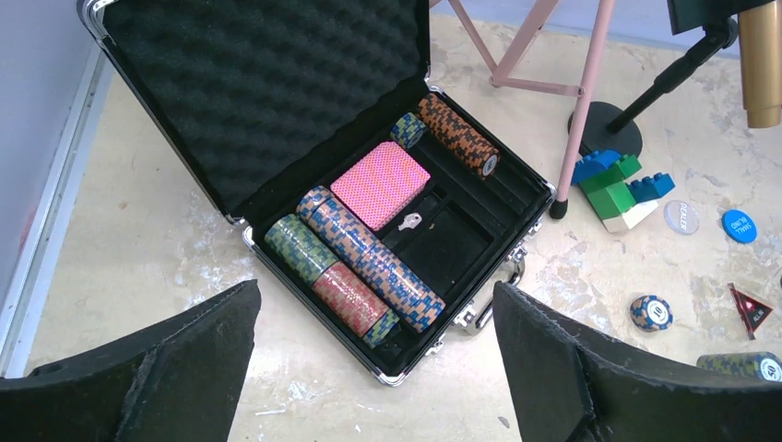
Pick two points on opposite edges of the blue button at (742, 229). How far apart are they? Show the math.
True size ≈ 4.9 cm
Edge pixels: (726, 213), (752, 239)
Apparent size = sqrt((752 - 726)^2 + (239 - 213)^2) = 37 px
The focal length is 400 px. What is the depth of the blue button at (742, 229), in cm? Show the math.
Depth = focal length * true size / apparent size = 400 * 4.9 / 37 = 53.0 cm
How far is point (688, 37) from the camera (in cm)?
69.5
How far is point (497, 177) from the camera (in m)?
0.485
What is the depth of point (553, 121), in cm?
56.2
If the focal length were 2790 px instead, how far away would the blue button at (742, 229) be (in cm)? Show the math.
Depth = focal length * true size / apparent size = 2790 * 4.9 / 37 = 369.5 cm
